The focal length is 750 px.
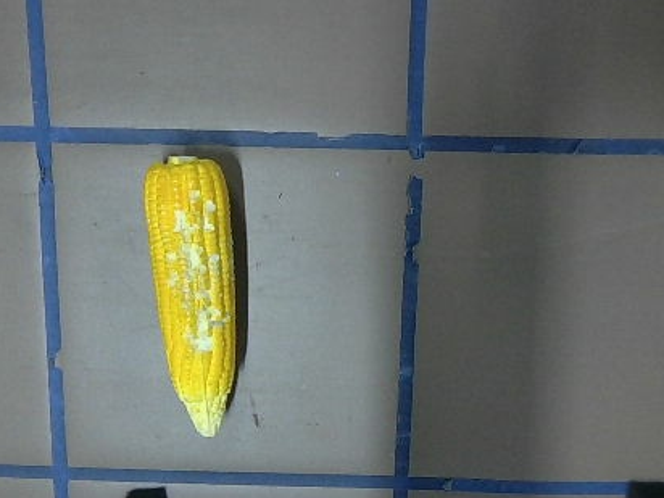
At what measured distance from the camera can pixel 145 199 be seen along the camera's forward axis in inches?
17.75

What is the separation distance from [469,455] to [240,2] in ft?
1.107

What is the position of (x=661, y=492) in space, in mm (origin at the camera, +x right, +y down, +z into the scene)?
(60, 45, 138)

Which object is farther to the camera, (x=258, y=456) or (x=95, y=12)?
(x=258, y=456)

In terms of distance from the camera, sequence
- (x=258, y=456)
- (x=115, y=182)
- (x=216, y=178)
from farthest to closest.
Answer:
(x=258, y=456) > (x=115, y=182) > (x=216, y=178)

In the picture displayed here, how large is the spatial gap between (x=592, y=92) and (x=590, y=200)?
0.068 metres

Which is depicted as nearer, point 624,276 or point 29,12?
point 29,12

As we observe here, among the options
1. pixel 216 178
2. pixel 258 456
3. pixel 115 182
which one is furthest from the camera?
pixel 258 456

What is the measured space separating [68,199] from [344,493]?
27.6 cm

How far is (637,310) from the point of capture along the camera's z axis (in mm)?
496

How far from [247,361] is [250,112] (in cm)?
16.8

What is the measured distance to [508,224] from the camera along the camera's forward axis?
19.07 inches

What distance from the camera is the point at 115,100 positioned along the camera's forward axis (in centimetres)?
47.0

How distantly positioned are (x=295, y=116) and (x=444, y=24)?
107mm

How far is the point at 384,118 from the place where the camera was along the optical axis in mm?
470

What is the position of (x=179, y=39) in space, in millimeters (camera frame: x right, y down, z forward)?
(-94, -130, 461)

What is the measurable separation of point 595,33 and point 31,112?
14.01 inches

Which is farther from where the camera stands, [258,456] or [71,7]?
[258,456]

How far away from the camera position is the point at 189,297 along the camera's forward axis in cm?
44.9

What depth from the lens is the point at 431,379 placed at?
0.509 meters

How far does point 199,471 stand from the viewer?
527 millimetres

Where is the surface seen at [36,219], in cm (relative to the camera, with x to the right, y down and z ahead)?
(-19.3, -1.9, 48.8)

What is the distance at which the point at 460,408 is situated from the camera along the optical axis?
514 millimetres
